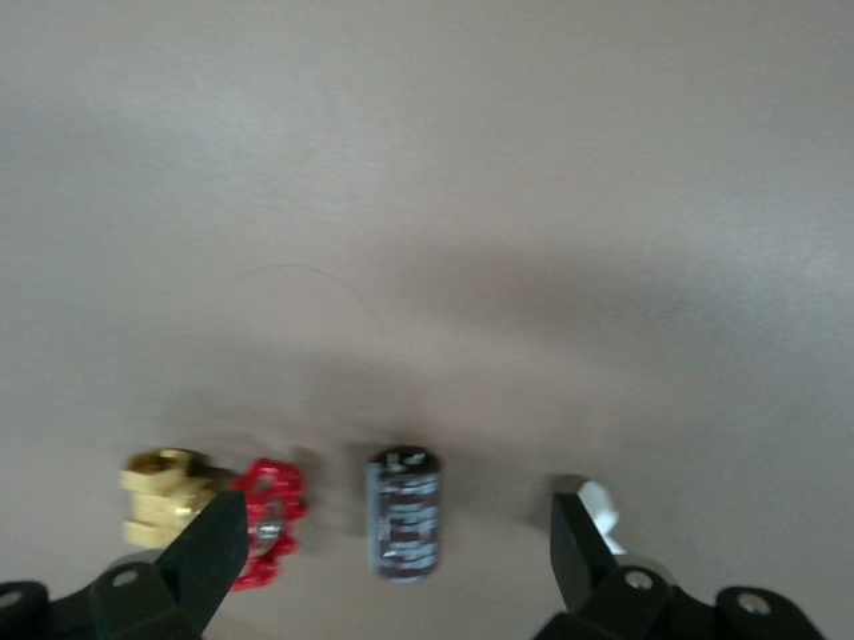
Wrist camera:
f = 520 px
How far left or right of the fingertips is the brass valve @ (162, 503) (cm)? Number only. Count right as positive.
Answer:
-10.0
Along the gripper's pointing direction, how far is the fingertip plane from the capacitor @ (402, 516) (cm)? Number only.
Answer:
3.5
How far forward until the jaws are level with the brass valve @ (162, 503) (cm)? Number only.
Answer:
4.4
